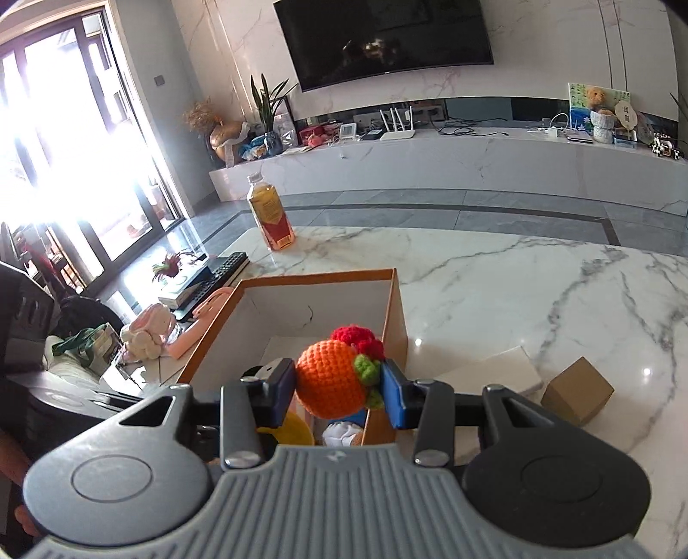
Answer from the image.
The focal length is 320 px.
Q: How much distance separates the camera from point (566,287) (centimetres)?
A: 41.0 centimetres
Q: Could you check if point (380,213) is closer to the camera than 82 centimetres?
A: nope
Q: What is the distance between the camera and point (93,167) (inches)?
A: 82.4 inches
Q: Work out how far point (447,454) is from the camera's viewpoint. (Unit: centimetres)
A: 5.7 centimetres
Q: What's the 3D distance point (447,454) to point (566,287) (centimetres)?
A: 49.3 centimetres
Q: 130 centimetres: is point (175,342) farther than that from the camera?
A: nope
